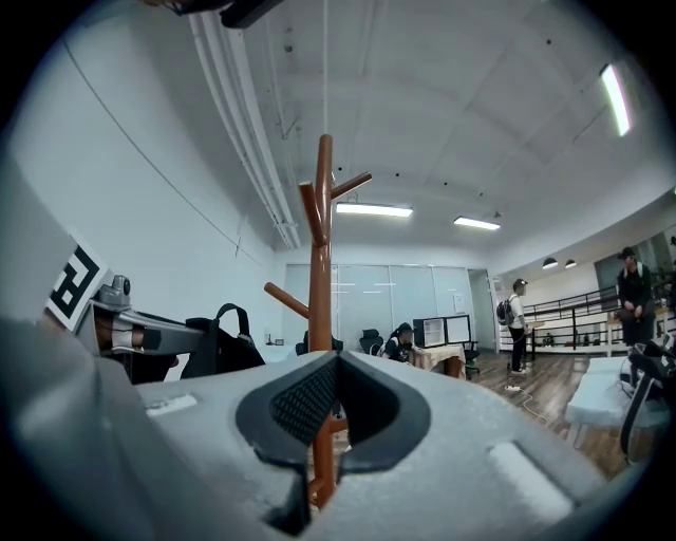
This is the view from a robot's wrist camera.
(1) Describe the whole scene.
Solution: A gripper reaches toward a brown wooden coat stand in a large room with pale walls and ceiling lights. Behind it are a few people, some tables and chairs, and a row of glass panels. A black bag is on the left, and a railing runs along the right side of the room.
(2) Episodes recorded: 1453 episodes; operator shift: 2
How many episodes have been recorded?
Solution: 1453 episodes have been recorded.
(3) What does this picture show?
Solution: It shows a wide-angle view over a gripper of a brown coat stand in a bright indoor workspace with people in the background.
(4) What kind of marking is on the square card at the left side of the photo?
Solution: It has a blocky black-and-white pattern.
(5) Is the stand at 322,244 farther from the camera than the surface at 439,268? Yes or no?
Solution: no
